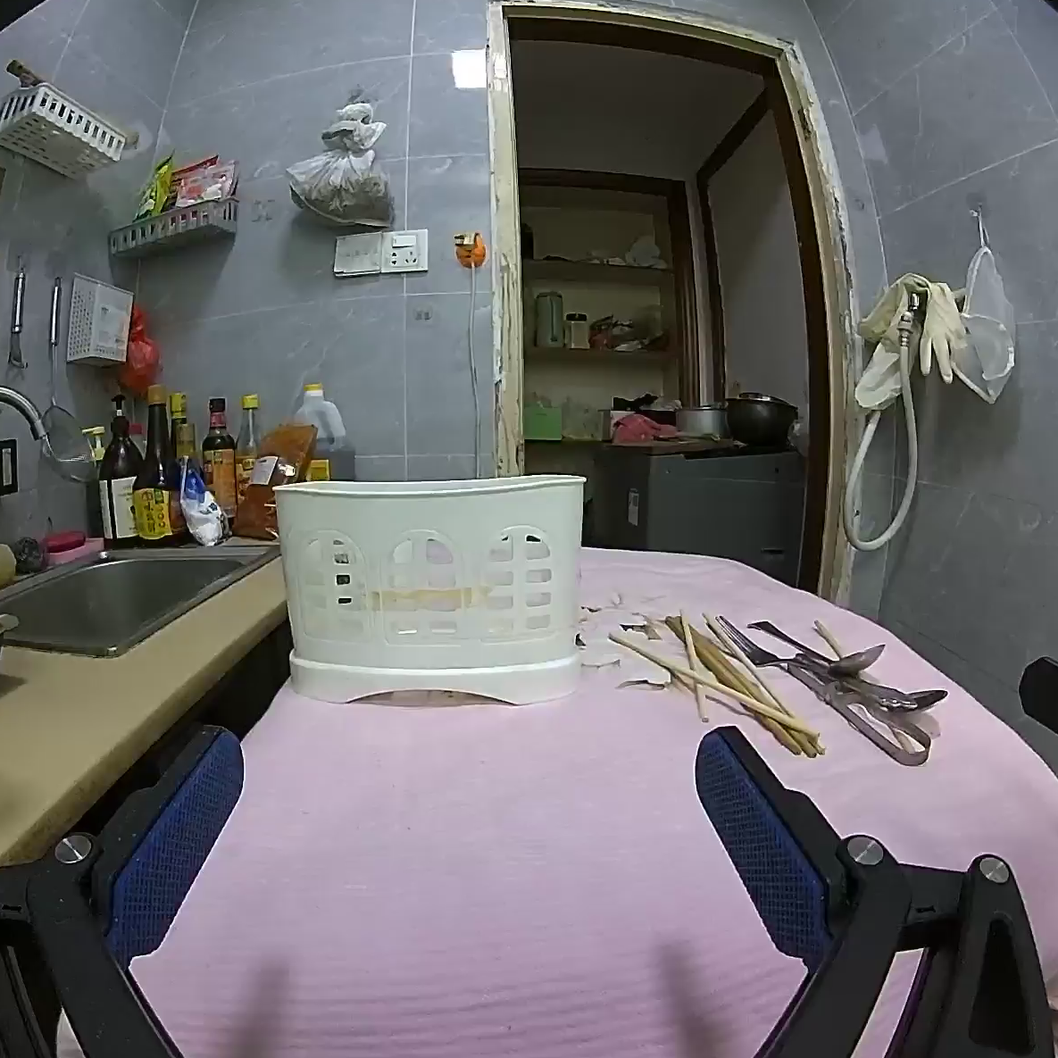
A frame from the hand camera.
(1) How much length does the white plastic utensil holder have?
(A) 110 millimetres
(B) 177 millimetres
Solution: B
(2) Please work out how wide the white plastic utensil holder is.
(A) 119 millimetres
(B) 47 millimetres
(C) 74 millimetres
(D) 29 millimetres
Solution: A
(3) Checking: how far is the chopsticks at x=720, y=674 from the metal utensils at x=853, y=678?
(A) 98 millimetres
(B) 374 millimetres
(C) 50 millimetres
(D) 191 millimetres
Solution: A
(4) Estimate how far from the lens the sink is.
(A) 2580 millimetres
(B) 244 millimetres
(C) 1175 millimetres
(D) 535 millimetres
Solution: D
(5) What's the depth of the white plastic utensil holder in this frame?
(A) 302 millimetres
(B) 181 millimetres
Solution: A
